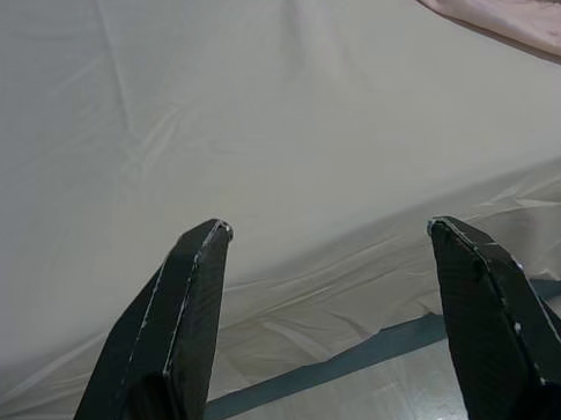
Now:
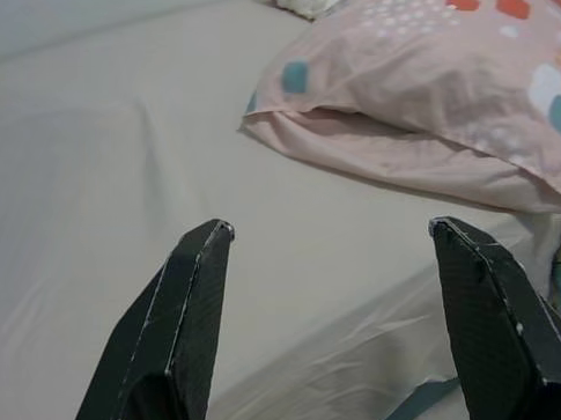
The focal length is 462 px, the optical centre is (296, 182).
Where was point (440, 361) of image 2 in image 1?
[560, 259]
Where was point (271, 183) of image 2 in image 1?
[418, 39]
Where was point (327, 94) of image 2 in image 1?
out of view
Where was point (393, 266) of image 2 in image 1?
[546, 143]
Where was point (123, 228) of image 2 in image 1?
[259, 65]
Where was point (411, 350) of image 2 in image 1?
[540, 236]
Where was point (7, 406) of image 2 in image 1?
[151, 206]
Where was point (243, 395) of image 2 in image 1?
[367, 237]
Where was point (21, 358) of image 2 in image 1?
[162, 168]
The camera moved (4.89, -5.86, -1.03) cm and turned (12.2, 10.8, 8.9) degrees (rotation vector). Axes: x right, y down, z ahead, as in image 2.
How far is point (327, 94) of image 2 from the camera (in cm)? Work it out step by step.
In image 1: out of view, so can't triangulate
Estimated depth ≈ 58.5 cm
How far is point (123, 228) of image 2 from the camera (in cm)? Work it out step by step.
In image 1: (259, 65)
Lens distortion: small
Without the rotation = (259, 65) rotated by (-12.2, -10.8, -8.9) degrees = (161, 177)
Parallax in y = 177 − 228 = -51 px
Pixels from centre = 177 − 182 = -5 px
Depth = (focal length × move down − pixels from centre × move ahead) / parallax = (462 × (-5.86) − (-5) × (-1.03)) / (-51) = (-2707.32 − 5.15) / (-51) = -2712.47 / (-51) = 53.2 cm
